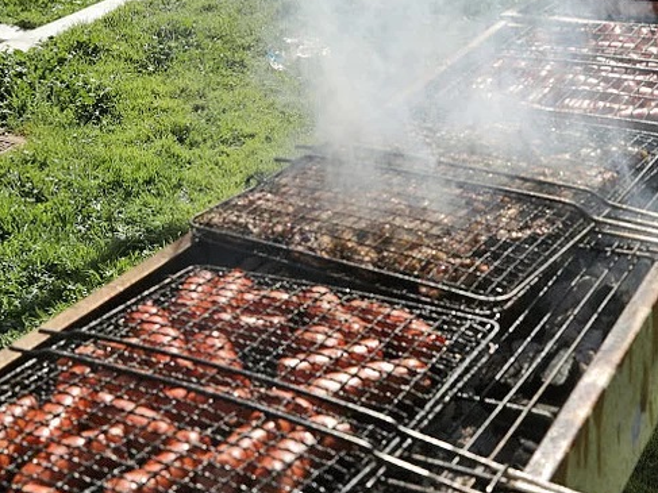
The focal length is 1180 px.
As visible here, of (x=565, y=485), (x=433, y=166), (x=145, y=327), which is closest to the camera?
(x=565, y=485)

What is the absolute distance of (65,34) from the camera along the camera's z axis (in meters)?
8.46

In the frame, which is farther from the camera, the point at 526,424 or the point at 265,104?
the point at 265,104

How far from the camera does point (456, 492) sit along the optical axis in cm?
210

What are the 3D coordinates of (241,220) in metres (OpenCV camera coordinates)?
(-0.24, -0.07, 3.22)

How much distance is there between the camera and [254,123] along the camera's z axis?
710cm

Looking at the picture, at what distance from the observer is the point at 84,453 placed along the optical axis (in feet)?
7.58

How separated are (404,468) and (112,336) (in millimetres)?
836

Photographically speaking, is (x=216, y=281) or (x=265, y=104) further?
(x=265, y=104)

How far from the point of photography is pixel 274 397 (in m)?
2.48

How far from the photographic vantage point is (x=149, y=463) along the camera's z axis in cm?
226

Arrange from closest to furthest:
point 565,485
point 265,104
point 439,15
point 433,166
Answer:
1. point 565,485
2. point 433,166
3. point 265,104
4. point 439,15

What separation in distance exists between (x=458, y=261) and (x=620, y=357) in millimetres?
600

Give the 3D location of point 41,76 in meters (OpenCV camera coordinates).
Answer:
(-1.93, -1.14, 7.79)

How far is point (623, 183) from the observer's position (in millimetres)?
3277

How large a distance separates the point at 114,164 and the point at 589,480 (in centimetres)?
461

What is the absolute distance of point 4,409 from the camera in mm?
2474

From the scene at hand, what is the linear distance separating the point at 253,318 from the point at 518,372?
626 mm

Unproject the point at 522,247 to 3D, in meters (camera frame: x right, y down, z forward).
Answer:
(0.48, 0.00, 2.96)

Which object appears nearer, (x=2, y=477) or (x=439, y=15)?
(x=2, y=477)

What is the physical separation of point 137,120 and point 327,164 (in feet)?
12.6

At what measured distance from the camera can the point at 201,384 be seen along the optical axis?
8.17 feet

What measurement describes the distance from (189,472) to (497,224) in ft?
3.96
